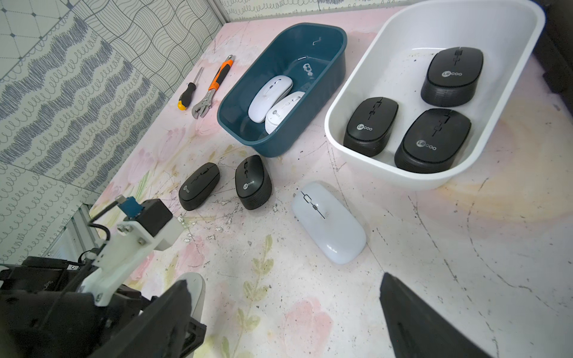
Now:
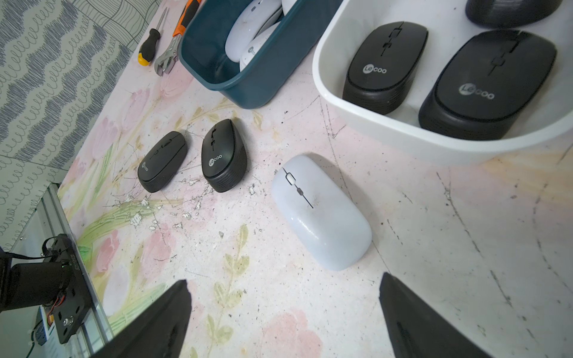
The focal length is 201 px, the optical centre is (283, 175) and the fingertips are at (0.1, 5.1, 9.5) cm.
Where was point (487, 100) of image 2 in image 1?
[432, 150]
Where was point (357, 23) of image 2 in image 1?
[353, 96]
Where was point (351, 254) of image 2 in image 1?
[352, 252]
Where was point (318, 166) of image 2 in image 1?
[327, 190]
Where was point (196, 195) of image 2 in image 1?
[228, 213]
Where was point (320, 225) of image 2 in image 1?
[330, 231]
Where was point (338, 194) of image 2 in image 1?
[343, 209]
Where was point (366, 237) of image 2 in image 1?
[362, 240]
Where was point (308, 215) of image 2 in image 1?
[321, 224]
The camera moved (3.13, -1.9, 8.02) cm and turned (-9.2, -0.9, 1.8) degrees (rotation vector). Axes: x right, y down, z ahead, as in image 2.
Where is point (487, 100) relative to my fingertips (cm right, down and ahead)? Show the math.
Match in image 1: (432, 150)
Lens distortion: small
Without the rotation = (432, 150) rotated by (9.2, 0.9, -1.8) degrees = (441, 111)
Parallax in x = 441 − 487 = -46 px
Pixels from centre = 441 − 283 = 158 px
Depth = (focal length × move right − pixels from centre × move ahead) / parallax = (201 × 3.13 − 158 × 8.02) / (-46) = (629.13 − 1267.16) / (-46) = -638.03 / (-46) = 13.9 cm
Right of the camera ≈ 14.2 cm
Down from the camera ≈ -4.8 cm
Offset = (right, down, depth) − fingertips = (14.2, -4.8, 13.9) − (0.1, 5.1, 9.5) = (14.1, -9.9, 4.4) cm
Between the fingers? no
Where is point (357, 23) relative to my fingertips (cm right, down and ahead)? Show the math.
Match in image 1: (353, 96)
Lens distortion: small
Without the rotation = (353, 96) rotated by (9.2, 0.9, -1.8) degrees = (359, 53)
Parallax in y = 53 − 23 = 30 px
Pixels from centre = 53 − 175 = -122 px
Depth = (focal length × move down − pixels from centre × move ahead) / parallax = (201 × (-1.9) − (-122) × 8.02) / 30 = (-381.9 − (-978.44)) / 30 = 596.54 / 30 = 19.9 cm
Right of the camera ≈ 7.4 cm
Down from the camera ≈ -14.0 cm
Offset = (right, down, depth) − fingertips = (7.4, -14.0, 19.9) − (0.1, 5.1, 9.5) = (7.3, -19.1, 10.4) cm
Between the fingers? no
